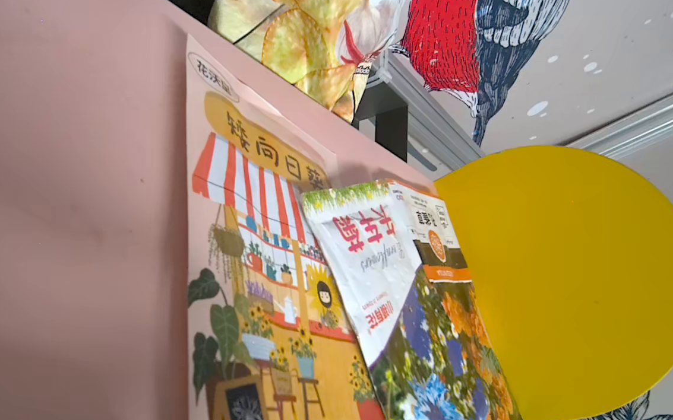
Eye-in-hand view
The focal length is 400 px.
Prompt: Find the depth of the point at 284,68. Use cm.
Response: 25.3

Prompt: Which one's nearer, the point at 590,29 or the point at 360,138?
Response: point at 360,138

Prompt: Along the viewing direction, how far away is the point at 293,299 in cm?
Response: 15.1

